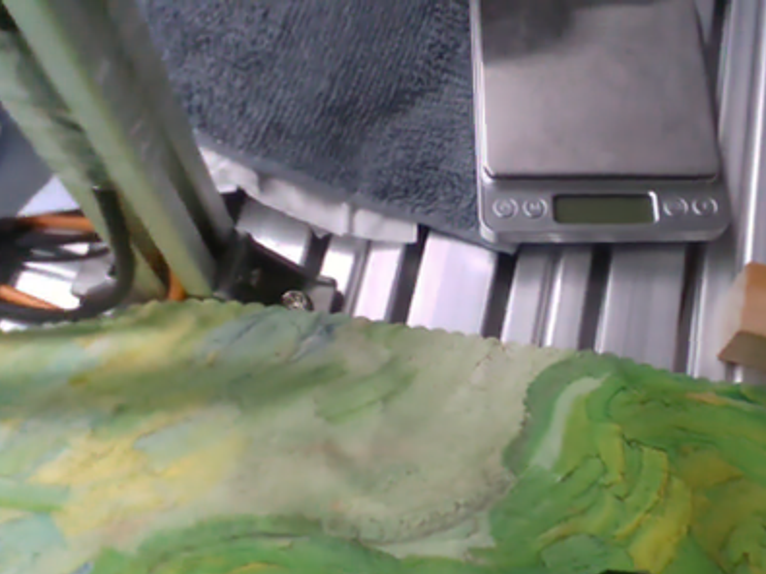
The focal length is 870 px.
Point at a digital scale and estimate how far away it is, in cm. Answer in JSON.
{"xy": [600, 167], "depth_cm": 37.1}
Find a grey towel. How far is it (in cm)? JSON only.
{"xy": [324, 84], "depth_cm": 37.3}
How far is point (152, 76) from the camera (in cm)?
23.9
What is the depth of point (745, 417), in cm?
35.3
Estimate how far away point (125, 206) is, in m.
0.26
